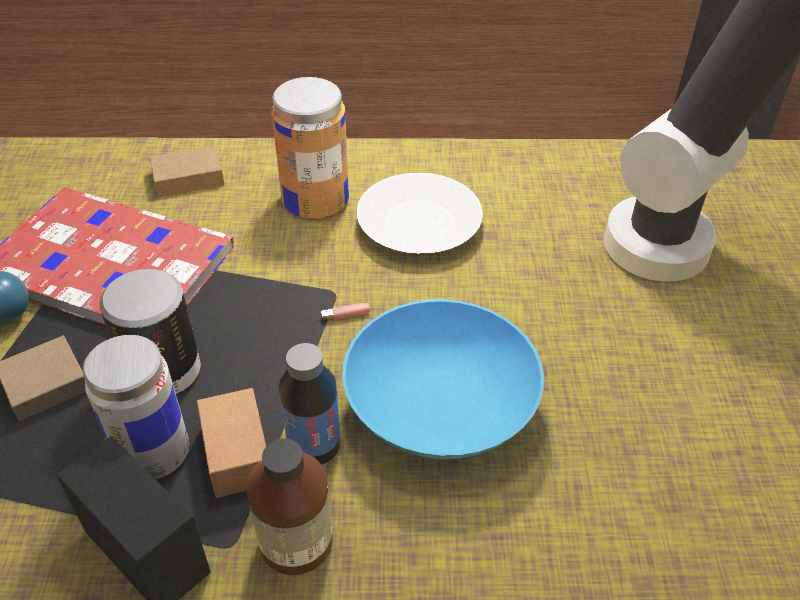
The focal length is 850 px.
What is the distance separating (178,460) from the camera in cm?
75.5

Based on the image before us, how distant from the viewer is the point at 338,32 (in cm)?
285.7

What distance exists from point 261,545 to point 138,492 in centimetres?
10.8

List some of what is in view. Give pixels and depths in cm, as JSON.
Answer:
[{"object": "box", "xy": [231, 439], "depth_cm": 74.0}]

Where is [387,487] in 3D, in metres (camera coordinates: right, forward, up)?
(-0.011, 0.754, -0.167)

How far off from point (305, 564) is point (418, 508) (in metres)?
0.112

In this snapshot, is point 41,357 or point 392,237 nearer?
point 41,357

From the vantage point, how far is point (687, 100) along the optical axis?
81.8cm

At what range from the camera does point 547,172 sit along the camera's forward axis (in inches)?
42.57

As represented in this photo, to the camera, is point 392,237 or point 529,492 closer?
point 529,492

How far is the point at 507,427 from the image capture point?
0.775 m

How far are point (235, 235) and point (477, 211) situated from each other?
0.936 ft

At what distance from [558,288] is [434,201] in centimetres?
19.7

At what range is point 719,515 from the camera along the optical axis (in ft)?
2.417

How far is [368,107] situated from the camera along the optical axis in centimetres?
253.6

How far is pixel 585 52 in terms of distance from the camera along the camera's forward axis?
2.774 metres

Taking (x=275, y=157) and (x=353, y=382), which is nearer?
(x=353, y=382)

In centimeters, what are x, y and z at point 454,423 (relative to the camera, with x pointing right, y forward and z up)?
(5.1, 79.9, -11.7)
